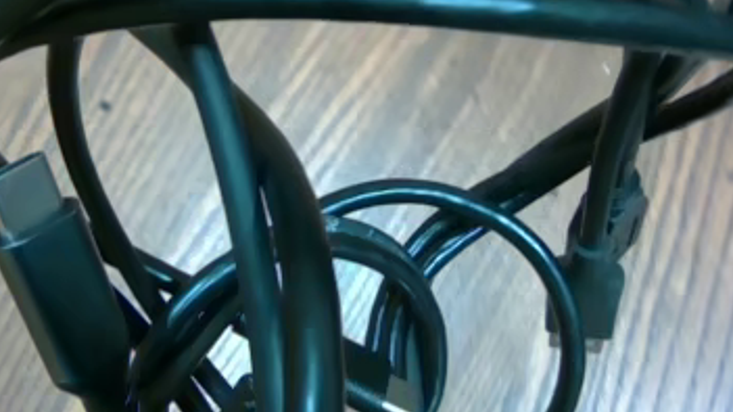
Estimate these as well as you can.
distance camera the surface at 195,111 approx. 34.0 cm
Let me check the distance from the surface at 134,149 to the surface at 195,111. approx. 3.6 cm
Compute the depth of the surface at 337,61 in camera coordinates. approx. 34.7 cm
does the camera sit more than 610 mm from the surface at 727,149 no
